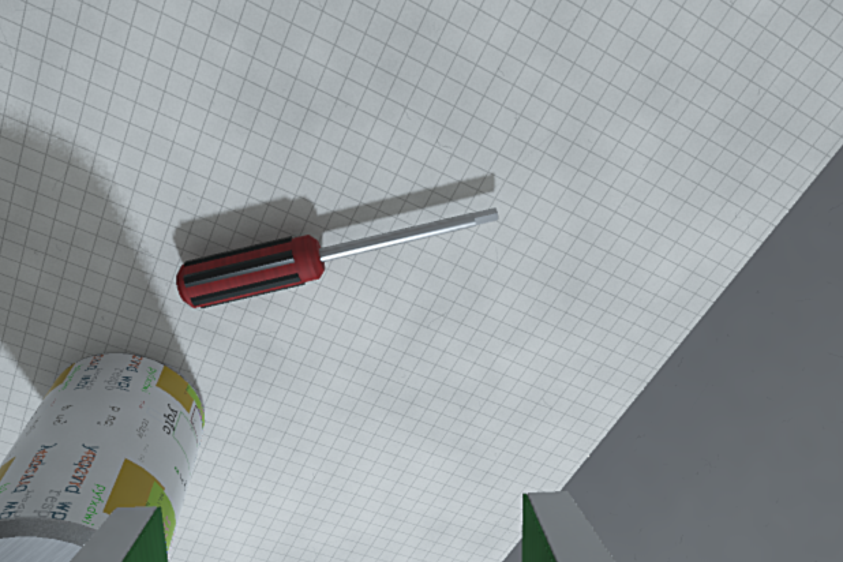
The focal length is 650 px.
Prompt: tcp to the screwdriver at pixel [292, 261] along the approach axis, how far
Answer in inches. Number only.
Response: 6.1

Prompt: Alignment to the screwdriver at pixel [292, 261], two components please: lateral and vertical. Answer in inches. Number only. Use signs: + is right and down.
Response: -1.2, -1.3

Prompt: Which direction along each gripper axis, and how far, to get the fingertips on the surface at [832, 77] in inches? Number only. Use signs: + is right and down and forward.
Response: +7.6, -4.2, +6.5

